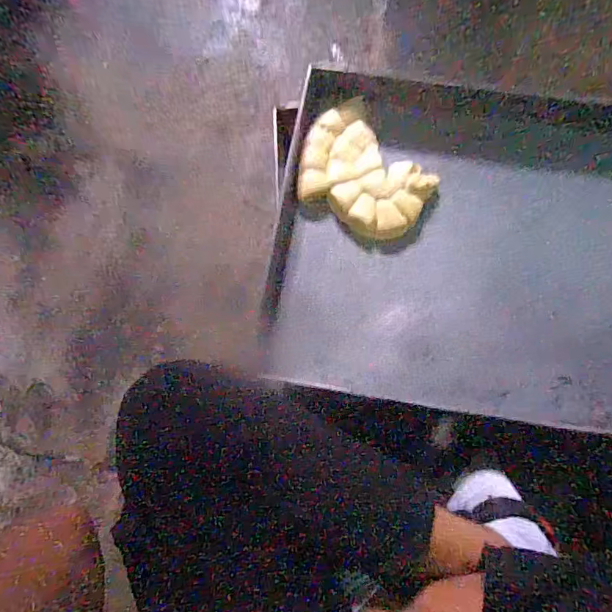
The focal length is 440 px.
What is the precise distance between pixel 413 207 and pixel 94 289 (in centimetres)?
44.6

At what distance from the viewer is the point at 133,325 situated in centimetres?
62.9

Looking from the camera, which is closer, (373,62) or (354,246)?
(354,246)

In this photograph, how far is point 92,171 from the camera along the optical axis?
0.667 m

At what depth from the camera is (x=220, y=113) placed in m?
0.703

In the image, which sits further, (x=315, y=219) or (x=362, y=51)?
(x=362, y=51)

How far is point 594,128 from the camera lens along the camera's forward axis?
0.579m

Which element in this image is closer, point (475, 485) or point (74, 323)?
point (475, 485)

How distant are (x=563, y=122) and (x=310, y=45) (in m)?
0.377

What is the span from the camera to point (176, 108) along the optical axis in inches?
27.86

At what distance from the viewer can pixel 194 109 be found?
0.706m

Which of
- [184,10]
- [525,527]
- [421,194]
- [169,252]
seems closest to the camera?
[525,527]

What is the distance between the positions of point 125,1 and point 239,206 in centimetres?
36.9

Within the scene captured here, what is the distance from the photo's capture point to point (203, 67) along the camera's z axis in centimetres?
71.8

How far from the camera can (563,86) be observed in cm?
60.0

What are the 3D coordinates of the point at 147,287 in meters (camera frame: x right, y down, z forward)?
(-0.225, -0.025, 0.646)

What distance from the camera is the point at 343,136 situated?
1.998ft

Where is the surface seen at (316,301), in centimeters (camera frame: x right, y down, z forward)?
(1.4, -0.4, 57.6)

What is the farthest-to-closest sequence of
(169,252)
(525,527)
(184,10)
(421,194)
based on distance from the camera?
(184,10), (169,252), (421,194), (525,527)

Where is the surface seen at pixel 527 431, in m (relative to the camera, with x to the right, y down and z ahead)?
(0.274, 0.154, 0.527)

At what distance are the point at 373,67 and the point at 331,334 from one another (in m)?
0.420

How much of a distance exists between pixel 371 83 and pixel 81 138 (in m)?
0.409

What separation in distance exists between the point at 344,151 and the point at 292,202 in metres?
0.097
